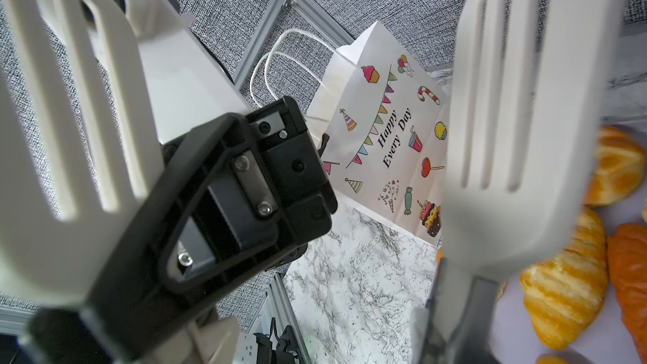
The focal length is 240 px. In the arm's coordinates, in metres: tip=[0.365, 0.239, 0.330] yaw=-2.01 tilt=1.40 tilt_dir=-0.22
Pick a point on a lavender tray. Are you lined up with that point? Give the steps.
Lavender tray: pixel (601, 353)
Going straight down, the gripper lands at: (320, 314)
Offset right in the picture: about 0.037 m
Offset up in the picture: about 0.025 m (as if seen from straight overhead; perspective puts the point's pixel below the landing spot)
Picture right, in the arm's axes = (cos(yaw), sin(yaw)) = (cos(-2.01), sin(-2.01)) = (-0.425, -0.905)
Picture up, in the arm's axes = (-sin(yaw), cos(yaw)) = (0.905, -0.425)
Move = offset right * picture right + offset up * picture up = 0.037 * (-0.425, -0.905) + 0.025 * (0.905, -0.425) = (0.007, -0.044) m
New position = tip + move = (0.365, 0.239) + (0.007, -0.044) = (0.372, 0.195) m
Length of the move = sqrt(0.007^2 + (-0.044)^2) = 0.045 m
Lined up (within 0.02 m)? 0.045 >= 0.02, so no
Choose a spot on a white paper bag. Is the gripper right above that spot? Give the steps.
White paper bag: pixel (380, 106)
Going straight down, the gripper lands at: (320, 314)
Offset right in the picture: about 0.007 m
Offset up in the picture: about 0.265 m
Picture right, in the arm's axes = (cos(yaw), sin(yaw)) = (cos(-2.01), sin(-2.01)) = (-0.425, -0.905)
Picture up, in the arm's axes = (-sin(yaw), cos(yaw)) = (0.905, -0.425)
Move = offset right * picture right + offset up * picture up = 0.007 * (-0.425, -0.905) + 0.265 * (0.905, -0.425) = (0.237, -0.119) m
New position = tip + move = (0.365, 0.239) + (0.237, -0.119) = (0.602, 0.120) m
Length of the move = sqrt(0.237^2 + (-0.119)^2) = 0.265 m
Lined up (within 0.02 m)? 0.265 >= 0.02, so no
